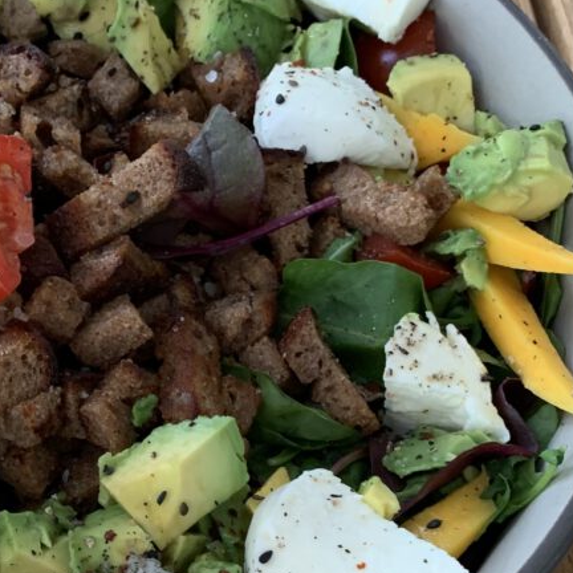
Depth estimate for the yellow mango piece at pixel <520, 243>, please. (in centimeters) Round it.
44 cm

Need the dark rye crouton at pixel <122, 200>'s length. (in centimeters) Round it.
4 cm

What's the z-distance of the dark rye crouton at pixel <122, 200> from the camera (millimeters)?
437 mm

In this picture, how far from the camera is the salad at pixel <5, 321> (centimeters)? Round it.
43 cm

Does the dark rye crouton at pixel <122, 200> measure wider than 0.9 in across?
nope

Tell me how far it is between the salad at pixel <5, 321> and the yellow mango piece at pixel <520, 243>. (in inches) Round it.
5 in

